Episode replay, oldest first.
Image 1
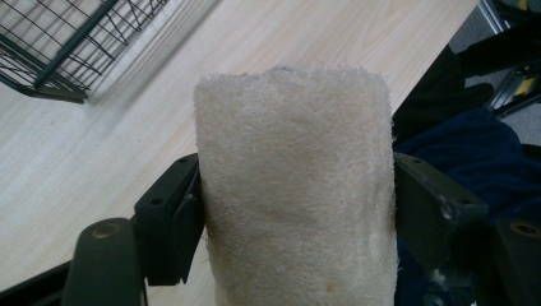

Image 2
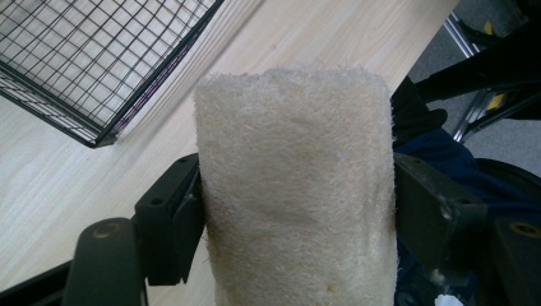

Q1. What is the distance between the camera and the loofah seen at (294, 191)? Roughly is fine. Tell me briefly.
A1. Its depth is about 7 centimeters.

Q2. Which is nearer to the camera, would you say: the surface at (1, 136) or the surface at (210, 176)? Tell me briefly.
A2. The surface at (210, 176) is nearer the lens.

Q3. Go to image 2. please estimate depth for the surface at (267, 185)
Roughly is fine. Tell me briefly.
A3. Approximately 7 centimeters.

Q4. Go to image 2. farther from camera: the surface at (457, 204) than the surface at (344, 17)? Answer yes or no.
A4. No.

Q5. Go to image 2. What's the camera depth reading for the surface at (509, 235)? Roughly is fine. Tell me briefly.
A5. Its depth is about 6 centimeters.

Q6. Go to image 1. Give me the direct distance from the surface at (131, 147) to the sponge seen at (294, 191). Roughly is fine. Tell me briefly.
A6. roughly 17 centimeters

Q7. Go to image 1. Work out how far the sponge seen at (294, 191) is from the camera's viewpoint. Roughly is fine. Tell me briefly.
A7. The depth is 7 centimeters.

